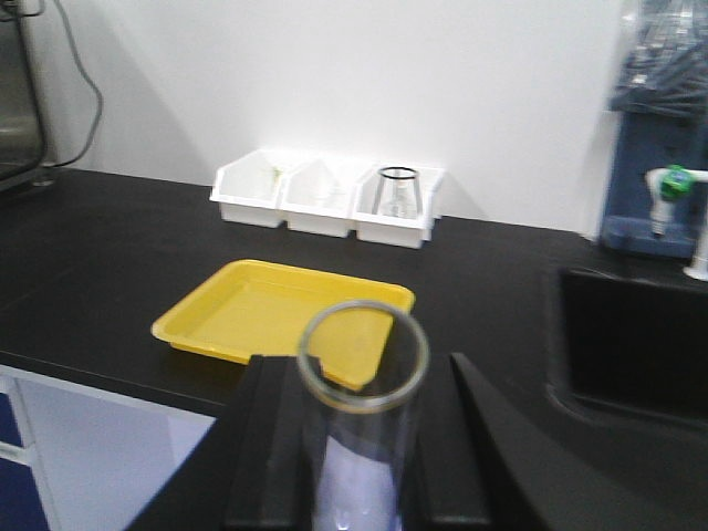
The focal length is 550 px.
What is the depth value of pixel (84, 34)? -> 137.9 cm
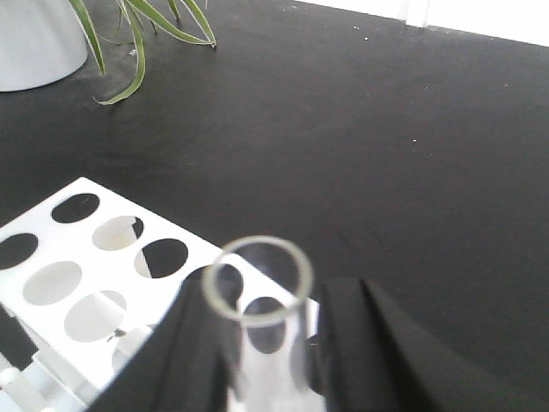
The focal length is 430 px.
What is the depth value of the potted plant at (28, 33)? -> 47.3 cm
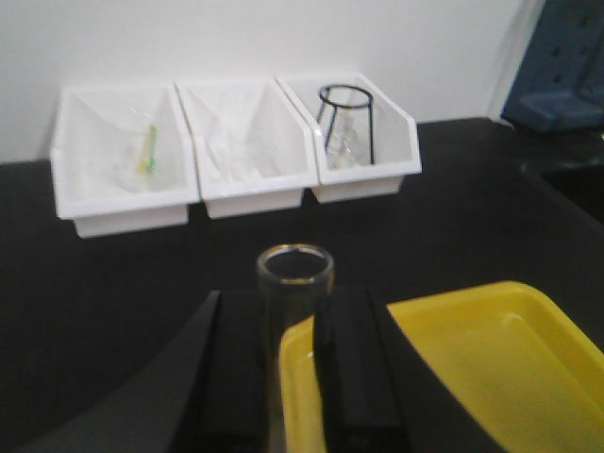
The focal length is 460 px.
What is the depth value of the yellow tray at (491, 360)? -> 47.9 cm
